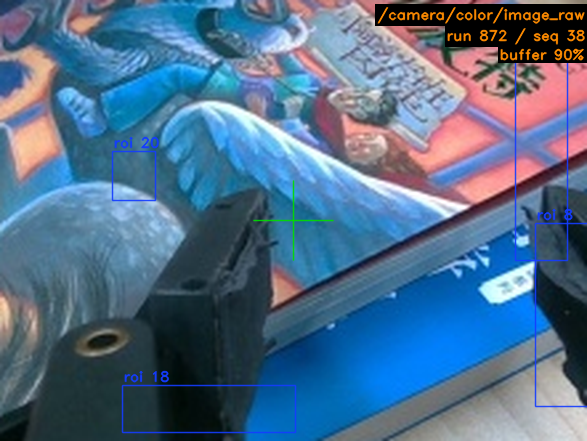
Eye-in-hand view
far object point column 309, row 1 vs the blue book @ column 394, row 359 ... Point column 309, row 1.
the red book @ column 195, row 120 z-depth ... 17.1 cm.
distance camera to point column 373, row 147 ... 16.2 cm.
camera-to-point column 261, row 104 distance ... 17.6 cm.
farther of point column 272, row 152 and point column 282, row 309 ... Point column 272, row 152.
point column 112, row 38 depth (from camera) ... 19.3 cm.
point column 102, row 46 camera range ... 19.0 cm.
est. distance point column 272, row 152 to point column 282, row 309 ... 5.0 cm.
